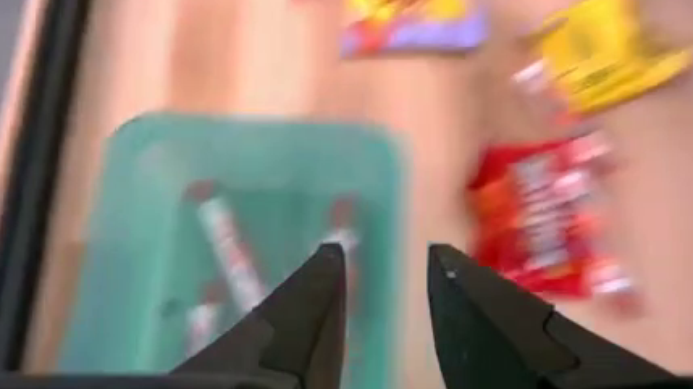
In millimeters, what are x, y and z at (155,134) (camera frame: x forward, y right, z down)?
(230, -85, -27)

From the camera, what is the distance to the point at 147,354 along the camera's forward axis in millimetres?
256

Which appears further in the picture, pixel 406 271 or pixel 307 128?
pixel 406 271

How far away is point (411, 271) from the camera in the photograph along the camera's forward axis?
268 mm

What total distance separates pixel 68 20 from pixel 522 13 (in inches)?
10.68

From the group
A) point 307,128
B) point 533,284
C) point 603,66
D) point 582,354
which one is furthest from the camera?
point 603,66

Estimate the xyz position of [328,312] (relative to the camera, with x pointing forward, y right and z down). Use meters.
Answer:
(0.075, -0.003, 0.017)

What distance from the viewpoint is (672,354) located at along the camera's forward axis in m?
0.25

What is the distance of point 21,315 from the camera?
0.855 feet

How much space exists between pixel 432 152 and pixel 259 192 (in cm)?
9.6

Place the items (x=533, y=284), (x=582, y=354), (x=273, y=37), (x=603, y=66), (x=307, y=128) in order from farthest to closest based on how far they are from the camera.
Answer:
(x=273, y=37) > (x=603, y=66) > (x=533, y=284) > (x=307, y=128) > (x=582, y=354)

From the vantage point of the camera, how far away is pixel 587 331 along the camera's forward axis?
0.07m

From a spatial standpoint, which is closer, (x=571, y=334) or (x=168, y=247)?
(x=571, y=334)

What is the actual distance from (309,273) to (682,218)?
258mm

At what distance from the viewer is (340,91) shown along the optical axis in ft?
0.98

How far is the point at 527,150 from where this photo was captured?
0.913 feet

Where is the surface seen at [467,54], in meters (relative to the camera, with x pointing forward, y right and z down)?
(0.305, 0.071, -0.083)

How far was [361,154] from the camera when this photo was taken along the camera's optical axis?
226 millimetres

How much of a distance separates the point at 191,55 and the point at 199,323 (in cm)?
15.8

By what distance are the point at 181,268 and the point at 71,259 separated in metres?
0.06

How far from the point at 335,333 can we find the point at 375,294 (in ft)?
0.61

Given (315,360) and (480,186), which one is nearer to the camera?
(315,360)

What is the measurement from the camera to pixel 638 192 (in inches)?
10.93
